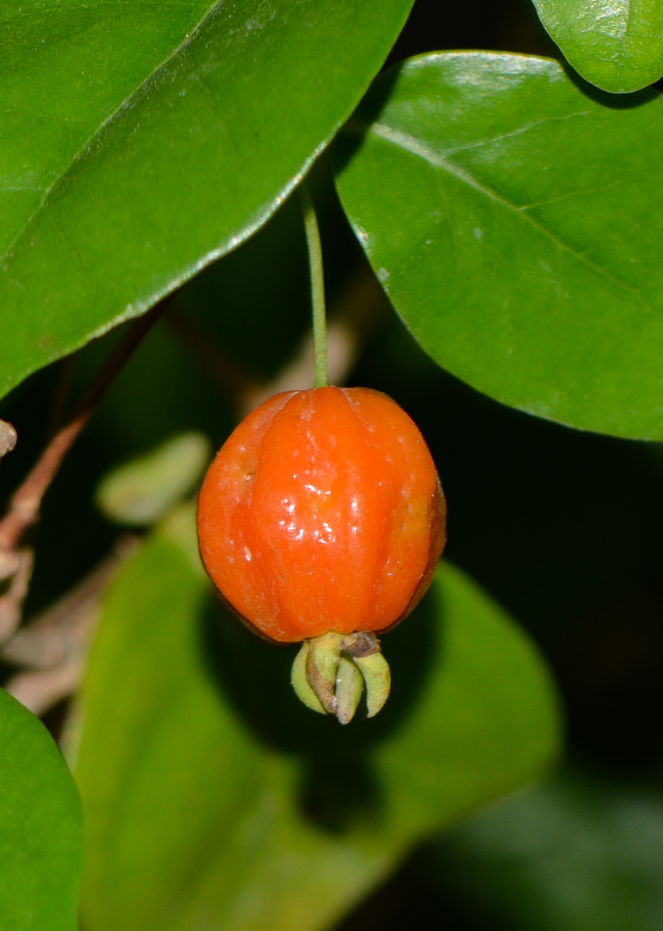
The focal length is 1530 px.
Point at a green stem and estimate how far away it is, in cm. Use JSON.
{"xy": [315, 285], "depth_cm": 14.5}
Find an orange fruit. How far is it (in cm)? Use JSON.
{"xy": [322, 513], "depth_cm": 13.1}
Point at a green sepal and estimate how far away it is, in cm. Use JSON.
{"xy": [347, 689], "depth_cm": 13.8}
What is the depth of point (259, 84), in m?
0.127
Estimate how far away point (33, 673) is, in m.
0.196
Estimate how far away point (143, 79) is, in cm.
13.0
